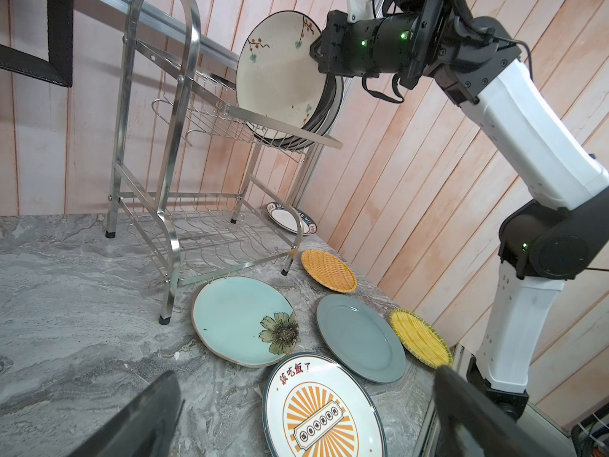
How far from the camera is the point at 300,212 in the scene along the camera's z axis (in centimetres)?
99.6

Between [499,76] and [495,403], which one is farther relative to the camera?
[495,403]

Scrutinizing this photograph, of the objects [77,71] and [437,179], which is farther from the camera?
[437,179]

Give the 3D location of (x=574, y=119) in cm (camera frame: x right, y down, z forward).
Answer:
(62.9, -23.7, 59.4)

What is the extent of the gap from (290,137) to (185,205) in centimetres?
39.1

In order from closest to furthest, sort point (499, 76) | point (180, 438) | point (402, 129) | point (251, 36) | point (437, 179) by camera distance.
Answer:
point (499, 76)
point (180, 438)
point (251, 36)
point (437, 179)
point (402, 129)

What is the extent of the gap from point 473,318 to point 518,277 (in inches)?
17.94

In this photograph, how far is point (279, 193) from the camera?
979mm

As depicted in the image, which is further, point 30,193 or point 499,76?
point 30,193

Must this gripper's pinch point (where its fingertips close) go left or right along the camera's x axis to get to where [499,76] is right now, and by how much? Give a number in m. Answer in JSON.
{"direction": "right", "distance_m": 0.208}

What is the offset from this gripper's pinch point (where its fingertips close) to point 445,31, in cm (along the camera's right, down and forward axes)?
(14.8, -24.8, 18.0)

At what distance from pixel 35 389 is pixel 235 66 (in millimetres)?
620

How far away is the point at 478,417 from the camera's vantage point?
0.068 metres

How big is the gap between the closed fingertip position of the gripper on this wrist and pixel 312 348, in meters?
0.429

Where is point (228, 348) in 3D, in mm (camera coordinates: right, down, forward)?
(-121, 179, 406)

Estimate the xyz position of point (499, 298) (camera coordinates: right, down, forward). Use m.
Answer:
(0.306, 0.103, 0.395)

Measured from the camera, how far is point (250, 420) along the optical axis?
1.122ft

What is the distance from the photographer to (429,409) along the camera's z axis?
486mm

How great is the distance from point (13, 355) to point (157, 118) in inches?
17.91

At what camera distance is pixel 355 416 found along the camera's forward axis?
40.9cm

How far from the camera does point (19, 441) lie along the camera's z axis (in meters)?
0.244

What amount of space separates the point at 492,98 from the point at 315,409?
1.485 ft

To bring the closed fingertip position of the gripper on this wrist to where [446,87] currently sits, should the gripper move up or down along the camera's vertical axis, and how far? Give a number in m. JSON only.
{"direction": "up", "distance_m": 0.209}

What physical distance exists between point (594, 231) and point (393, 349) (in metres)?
0.393

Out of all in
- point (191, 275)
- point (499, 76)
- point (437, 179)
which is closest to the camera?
point (499, 76)

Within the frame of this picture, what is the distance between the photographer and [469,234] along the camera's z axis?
2.373ft

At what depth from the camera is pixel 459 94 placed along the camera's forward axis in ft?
0.993
